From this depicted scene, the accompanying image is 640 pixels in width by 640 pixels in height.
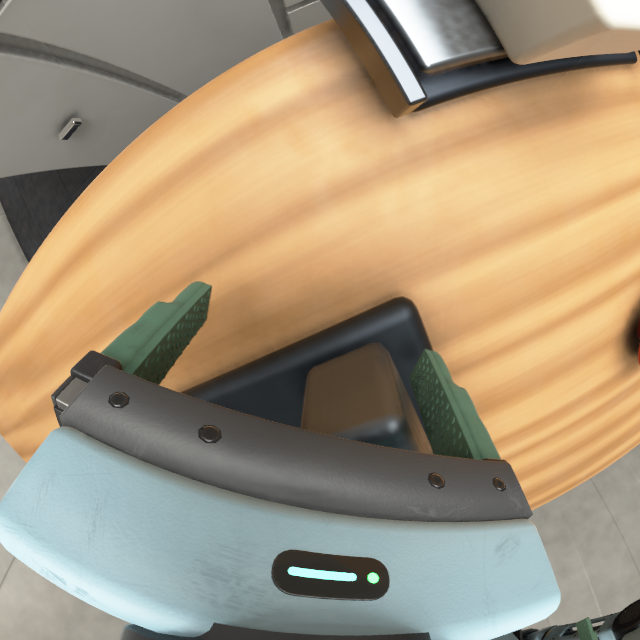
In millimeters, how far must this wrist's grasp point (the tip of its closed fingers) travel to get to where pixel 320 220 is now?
64

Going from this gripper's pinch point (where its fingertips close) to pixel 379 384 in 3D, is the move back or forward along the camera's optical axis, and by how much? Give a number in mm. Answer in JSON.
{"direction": "back", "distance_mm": 18}

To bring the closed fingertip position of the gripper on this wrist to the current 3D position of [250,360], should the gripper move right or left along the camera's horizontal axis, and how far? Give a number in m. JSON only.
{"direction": "left", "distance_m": 0.046}

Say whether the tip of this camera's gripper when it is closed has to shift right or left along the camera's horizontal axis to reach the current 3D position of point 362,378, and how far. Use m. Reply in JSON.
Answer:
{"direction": "right", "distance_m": 0.022}

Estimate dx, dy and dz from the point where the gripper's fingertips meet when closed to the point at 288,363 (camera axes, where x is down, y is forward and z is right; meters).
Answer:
(0.019, 0.030, -0.017)

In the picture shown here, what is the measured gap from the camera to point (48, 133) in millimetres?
390

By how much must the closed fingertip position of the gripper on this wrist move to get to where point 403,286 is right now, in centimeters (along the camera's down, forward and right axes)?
(-2.7, 2.8, 5.2)

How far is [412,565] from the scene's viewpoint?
1.57 inches

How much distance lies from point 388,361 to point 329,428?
48 millimetres

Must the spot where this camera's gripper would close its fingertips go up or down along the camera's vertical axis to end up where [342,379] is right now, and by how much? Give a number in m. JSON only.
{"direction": "down", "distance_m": 0.022}

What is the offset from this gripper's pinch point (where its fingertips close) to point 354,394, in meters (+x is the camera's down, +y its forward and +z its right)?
(0.026, -0.016, 0.017)

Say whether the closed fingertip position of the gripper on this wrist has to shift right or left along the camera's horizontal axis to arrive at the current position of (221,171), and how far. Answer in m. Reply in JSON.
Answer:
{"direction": "left", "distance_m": 0.054}

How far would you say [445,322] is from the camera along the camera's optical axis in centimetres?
19.0

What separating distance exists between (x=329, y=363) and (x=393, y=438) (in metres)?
0.065

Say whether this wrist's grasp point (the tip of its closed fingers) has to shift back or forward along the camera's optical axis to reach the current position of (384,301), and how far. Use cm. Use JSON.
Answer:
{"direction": "forward", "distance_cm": 3.3}

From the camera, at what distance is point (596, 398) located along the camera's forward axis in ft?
0.727

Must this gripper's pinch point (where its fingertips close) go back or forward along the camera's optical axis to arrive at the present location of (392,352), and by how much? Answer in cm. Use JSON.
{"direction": "forward", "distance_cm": 2.3}

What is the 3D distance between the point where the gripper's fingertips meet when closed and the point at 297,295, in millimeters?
42

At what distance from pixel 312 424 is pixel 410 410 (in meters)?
0.053

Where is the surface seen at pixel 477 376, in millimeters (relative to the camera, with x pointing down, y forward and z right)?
(42, 209, 118)
